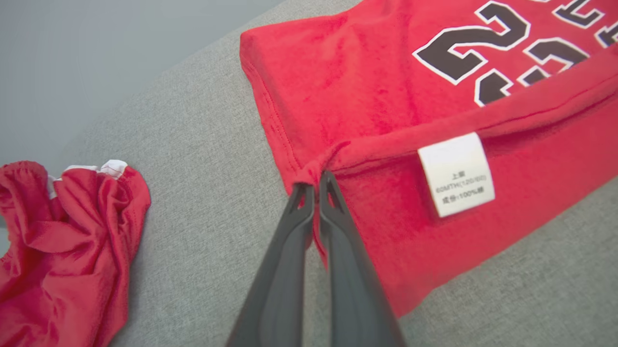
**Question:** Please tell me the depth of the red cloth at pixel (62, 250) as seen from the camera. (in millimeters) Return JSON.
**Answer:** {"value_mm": 166}

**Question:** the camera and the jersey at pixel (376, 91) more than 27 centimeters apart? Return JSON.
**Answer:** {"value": false}

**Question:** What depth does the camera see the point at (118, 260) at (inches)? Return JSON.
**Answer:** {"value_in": 6.3}

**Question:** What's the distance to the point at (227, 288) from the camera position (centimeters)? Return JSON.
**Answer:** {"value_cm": 15.1}

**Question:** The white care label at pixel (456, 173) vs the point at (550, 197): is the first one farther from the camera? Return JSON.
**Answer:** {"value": false}

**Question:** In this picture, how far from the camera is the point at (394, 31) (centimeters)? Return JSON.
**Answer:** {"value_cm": 18.8}

